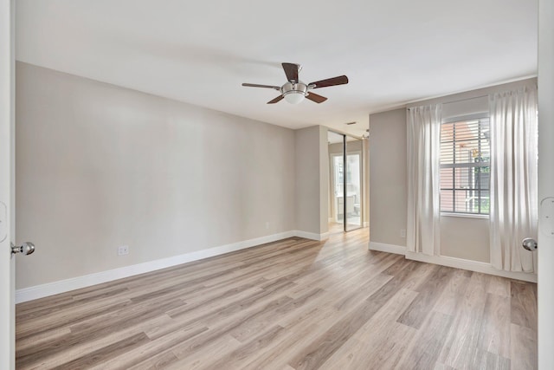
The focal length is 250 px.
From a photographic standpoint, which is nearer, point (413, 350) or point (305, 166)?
point (413, 350)

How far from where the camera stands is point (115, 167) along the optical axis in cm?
316

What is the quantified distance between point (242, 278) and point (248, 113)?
2.79 metres

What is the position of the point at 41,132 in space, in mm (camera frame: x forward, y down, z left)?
(2664, -564, 2517)

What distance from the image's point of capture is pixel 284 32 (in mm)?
2109

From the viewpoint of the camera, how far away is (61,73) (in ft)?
9.13

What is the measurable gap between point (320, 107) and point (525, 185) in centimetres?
282

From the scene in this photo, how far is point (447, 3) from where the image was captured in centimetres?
179

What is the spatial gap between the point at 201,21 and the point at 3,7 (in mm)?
1412

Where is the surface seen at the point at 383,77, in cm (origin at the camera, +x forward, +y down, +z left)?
(298, -128, -128)

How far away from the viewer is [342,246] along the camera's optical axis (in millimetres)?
4773

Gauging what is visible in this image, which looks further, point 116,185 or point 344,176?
point 344,176

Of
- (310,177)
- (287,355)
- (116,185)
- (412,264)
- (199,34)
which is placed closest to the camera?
(287,355)

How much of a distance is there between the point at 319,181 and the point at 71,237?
4.17 m

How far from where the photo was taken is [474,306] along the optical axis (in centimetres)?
248

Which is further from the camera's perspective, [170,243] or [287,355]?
[170,243]

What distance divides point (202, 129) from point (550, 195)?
13.1 feet

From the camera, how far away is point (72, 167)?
2850 mm

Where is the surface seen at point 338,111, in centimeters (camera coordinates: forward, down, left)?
(434, -128, -106)

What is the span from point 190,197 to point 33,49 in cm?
235

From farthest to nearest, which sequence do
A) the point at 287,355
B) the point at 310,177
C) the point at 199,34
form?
1. the point at 310,177
2. the point at 199,34
3. the point at 287,355

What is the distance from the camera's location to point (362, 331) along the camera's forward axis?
2.07 metres

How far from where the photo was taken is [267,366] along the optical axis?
1688 millimetres
